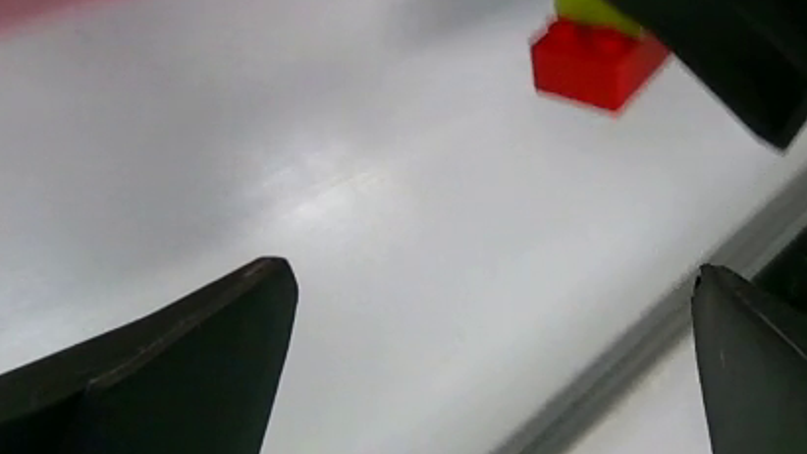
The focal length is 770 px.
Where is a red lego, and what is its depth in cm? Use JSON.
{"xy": [599, 67], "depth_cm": 23.1}
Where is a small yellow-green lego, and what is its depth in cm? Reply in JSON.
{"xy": [578, 4], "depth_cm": 24.0}
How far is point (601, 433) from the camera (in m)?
0.510
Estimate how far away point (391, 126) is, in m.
0.343
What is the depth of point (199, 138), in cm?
28.5
